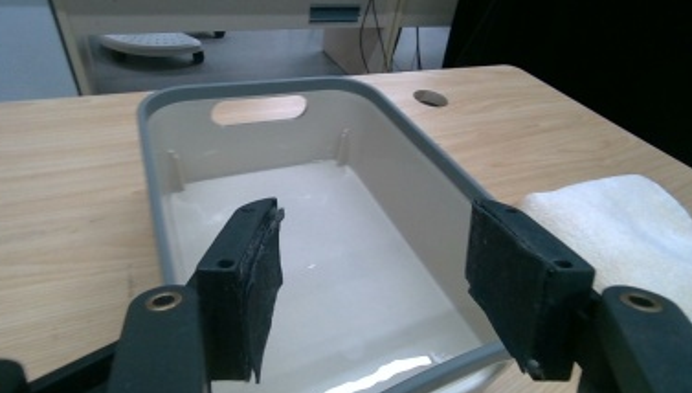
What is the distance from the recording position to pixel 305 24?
1.516 metres

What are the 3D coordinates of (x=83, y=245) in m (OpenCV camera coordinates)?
(-0.194, 0.036, 0.286)

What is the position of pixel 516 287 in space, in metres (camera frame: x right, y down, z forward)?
(0.034, 0.018, 0.080)

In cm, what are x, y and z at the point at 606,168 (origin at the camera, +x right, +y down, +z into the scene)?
(31.5, -3.4, 49.1)

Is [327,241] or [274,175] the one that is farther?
[274,175]

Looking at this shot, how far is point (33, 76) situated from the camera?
1150mm

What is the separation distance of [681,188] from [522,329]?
1.781ft

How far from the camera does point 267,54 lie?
2005mm

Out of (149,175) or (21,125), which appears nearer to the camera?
(149,175)

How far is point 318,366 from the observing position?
24.2 centimetres

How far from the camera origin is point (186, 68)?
1.765m

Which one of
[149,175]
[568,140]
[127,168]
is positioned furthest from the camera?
[568,140]

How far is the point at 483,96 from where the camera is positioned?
1.963 ft

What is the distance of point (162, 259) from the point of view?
0.592 feet

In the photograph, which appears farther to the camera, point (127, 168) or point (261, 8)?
point (261, 8)

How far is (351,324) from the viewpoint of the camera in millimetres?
269

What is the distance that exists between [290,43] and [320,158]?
1.961 m

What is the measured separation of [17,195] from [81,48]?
4.036ft

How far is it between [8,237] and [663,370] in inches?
14.51

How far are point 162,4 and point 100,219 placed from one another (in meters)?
1.189

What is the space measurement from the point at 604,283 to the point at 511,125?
311 millimetres

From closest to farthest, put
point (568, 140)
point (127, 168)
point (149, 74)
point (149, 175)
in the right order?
1. point (149, 175)
2. point (127, 168)
3. point (568, 140)
4. point (149, 74)

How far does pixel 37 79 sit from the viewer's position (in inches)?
45.61
